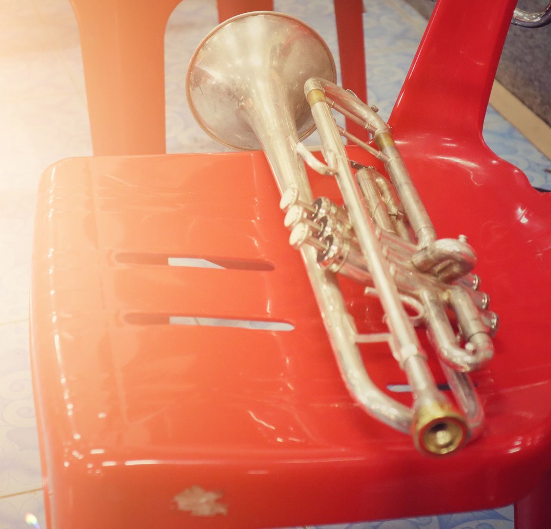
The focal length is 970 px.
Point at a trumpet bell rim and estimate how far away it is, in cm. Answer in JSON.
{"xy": [215, 31], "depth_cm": 77.8}
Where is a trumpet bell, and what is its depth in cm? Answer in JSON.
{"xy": [255, 75], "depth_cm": 78.1}
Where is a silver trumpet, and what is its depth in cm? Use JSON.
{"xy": [358, 229], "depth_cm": 62.7}
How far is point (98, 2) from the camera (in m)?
0.86
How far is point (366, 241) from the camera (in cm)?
61.9
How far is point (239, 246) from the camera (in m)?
0.71
